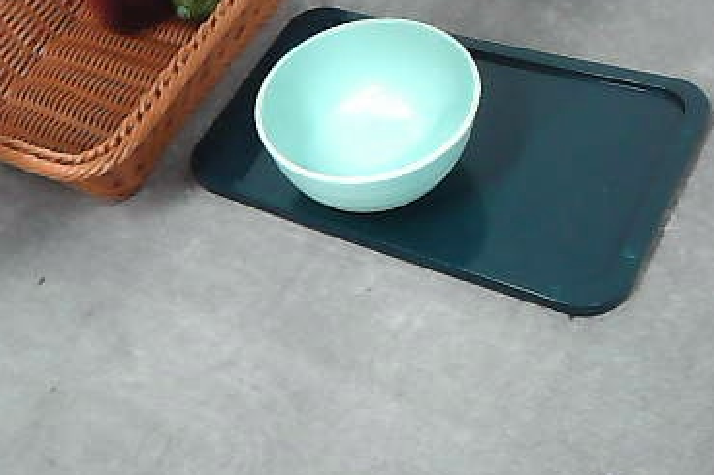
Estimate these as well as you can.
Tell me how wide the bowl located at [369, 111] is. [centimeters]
Approximately 11.8 centimeters.
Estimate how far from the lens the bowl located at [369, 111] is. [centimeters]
Depth: 51.4 centimeters.
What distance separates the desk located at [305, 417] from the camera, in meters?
The depth is 0.435 meters.
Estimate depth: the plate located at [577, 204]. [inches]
About 18.3 inches from the camera.
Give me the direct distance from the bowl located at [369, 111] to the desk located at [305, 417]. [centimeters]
About 19.1 centimeters apart.
